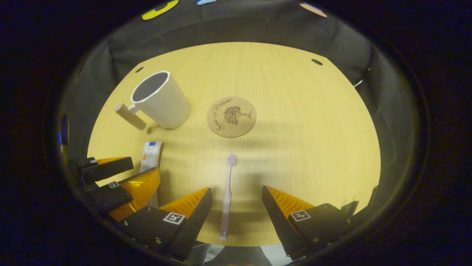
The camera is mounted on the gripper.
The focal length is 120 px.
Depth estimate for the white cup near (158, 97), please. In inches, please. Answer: Its depth is about 4.9 inches.
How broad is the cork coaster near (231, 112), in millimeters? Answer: It's about 85 millimeters across.
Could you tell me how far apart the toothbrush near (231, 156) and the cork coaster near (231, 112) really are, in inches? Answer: They're about 3.5 inches apart.
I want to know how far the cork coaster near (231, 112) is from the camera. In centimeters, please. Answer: The camera is 20.7 centimeters from the cork coaster near (231, 112).
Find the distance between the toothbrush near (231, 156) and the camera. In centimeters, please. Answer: It's about 18.0 centimeters away.
